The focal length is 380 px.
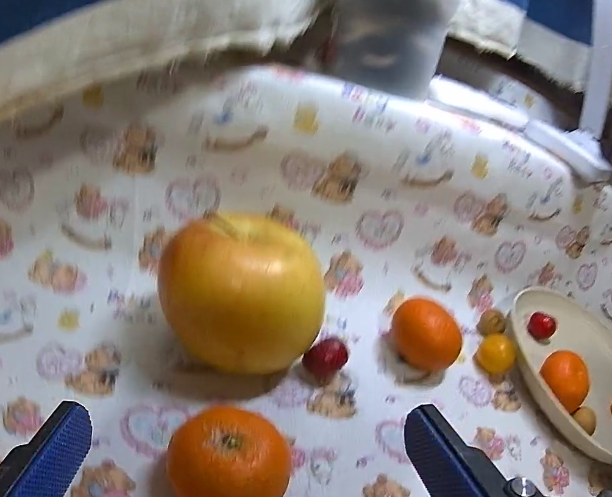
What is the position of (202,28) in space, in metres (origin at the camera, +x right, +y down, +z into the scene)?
(-0.048, -0.117, 0.167)

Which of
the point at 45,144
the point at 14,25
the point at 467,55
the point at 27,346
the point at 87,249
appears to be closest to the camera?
the point at 14,25

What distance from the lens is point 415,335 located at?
215 mm

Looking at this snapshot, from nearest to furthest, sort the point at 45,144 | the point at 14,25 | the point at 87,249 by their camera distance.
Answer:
the point at 14,25
the point at 45,144
the point at 87,249

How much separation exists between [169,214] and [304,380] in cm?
14.0

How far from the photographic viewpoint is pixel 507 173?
0.262m

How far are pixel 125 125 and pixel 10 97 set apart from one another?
0.257 ft

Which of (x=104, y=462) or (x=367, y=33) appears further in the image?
(x=367, y=33)

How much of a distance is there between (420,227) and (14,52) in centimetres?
28.8

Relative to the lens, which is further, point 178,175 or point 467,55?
point 467,55

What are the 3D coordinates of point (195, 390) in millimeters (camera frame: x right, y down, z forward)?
(-57, 75, 181)

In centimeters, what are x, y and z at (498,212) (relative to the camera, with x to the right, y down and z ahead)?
(15.8, -3.3, 27.8)

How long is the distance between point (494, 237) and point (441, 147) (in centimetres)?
9.9

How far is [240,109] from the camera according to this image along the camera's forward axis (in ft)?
0.699

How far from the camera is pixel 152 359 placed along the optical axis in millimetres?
191

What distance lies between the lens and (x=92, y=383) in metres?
0.165

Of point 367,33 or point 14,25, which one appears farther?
point 367,33

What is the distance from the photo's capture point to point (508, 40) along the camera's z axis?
0.812ft

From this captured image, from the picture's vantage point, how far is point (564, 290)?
0.330 meters

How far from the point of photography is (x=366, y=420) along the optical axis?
0.623ft

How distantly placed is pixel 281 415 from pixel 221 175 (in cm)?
15.2

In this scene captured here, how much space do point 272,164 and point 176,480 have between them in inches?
7.40

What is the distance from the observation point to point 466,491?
6.8 cm
